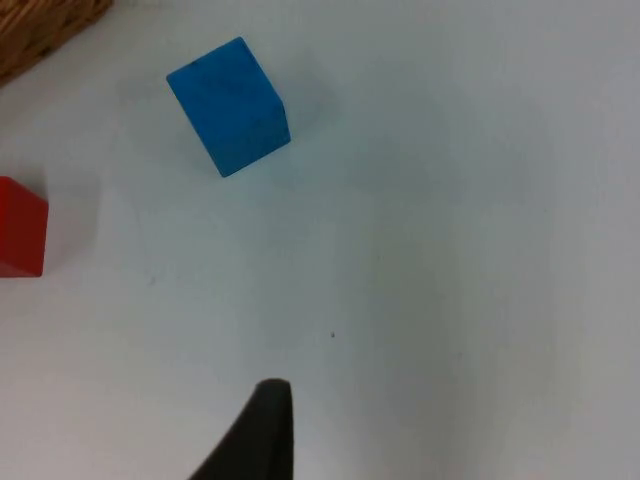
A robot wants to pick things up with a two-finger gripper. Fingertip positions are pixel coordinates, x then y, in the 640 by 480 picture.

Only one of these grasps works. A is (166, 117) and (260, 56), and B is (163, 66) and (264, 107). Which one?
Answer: A

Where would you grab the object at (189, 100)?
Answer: [[180, 144], [285, 88]]

